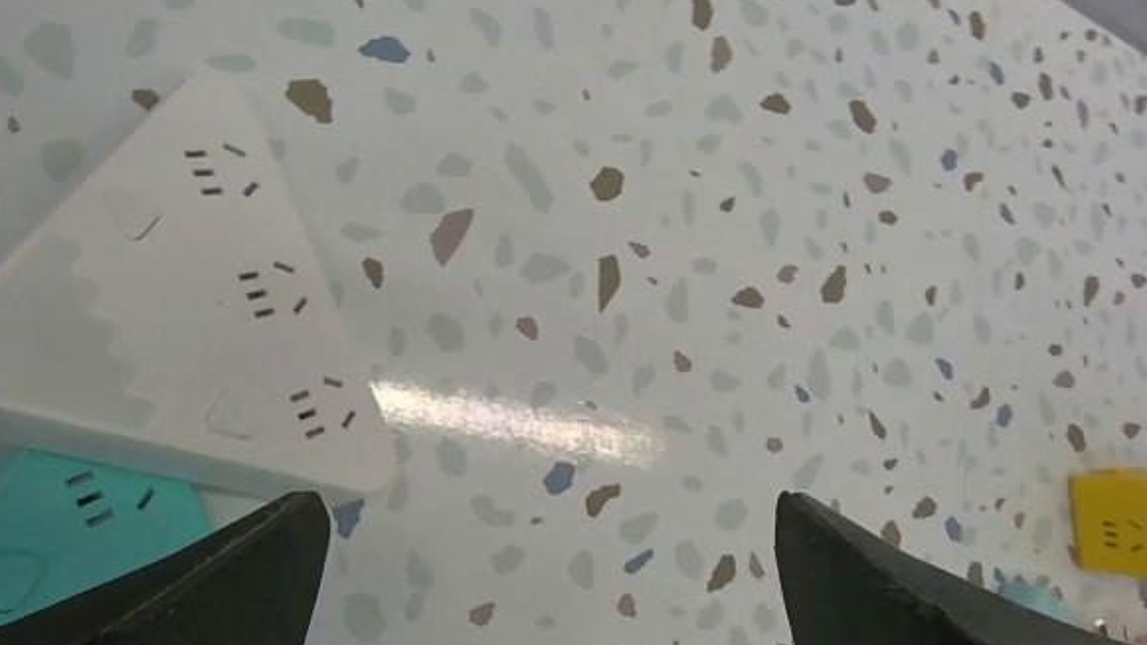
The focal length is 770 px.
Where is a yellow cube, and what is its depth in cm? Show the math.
Location: (1142, 519)
Endpoints: (1140, 469), (1140, 576)
Apparent size = 576 - 469 = 107 px
Real size ~ 6.2 cm
Distance = focal length * real size / apparent size = 770 * 6.2 / 107 = 44.6 cm
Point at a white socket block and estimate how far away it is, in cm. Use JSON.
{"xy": [157, 333], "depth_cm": 22.6}
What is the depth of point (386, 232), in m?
0.306
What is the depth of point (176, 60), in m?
0.278
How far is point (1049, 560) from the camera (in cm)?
46.8
